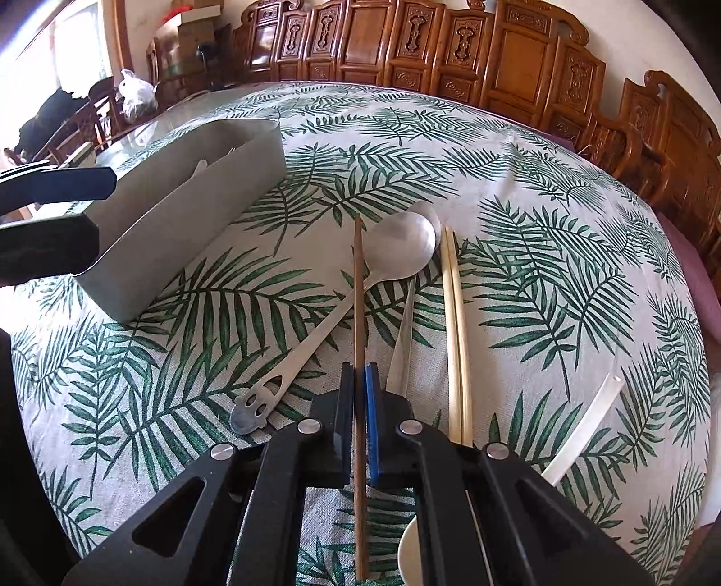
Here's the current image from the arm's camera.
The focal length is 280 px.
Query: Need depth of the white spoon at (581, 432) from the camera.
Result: The depth is 10.5 cm.
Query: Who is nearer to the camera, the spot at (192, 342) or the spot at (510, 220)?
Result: The spot at (192, 342) is closer.
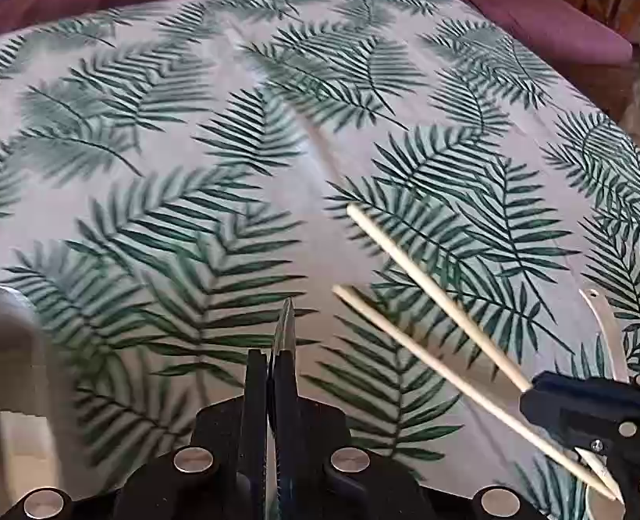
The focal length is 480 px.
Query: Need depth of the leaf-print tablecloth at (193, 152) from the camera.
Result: The depth is 32.3 cm.
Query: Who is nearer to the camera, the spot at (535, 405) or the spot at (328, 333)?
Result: The spot at (535, 405) is closer.
